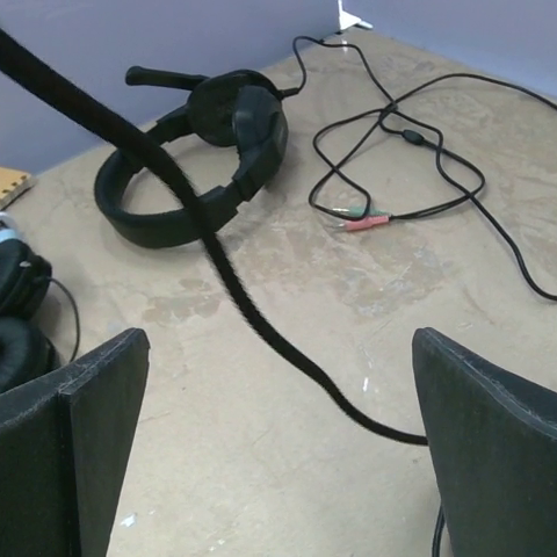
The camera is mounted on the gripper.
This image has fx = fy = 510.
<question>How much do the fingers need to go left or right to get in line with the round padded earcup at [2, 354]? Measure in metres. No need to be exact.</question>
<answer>left: 0.18</answer>
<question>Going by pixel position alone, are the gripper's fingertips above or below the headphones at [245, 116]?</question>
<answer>below</answer>
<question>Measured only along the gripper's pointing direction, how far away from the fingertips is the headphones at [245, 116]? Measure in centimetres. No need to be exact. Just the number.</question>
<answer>28</answer>
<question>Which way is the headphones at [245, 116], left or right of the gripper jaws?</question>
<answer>left</answer>
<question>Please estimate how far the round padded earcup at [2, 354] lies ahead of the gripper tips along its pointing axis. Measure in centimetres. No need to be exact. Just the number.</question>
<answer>8</answer>
